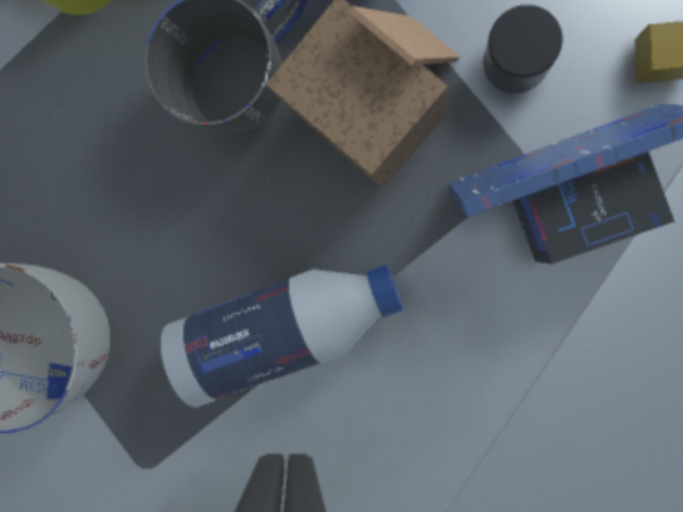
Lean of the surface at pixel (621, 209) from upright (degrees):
90
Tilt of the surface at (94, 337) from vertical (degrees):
7
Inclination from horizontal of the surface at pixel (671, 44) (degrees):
0
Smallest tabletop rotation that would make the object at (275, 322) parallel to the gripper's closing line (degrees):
20
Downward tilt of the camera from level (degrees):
82
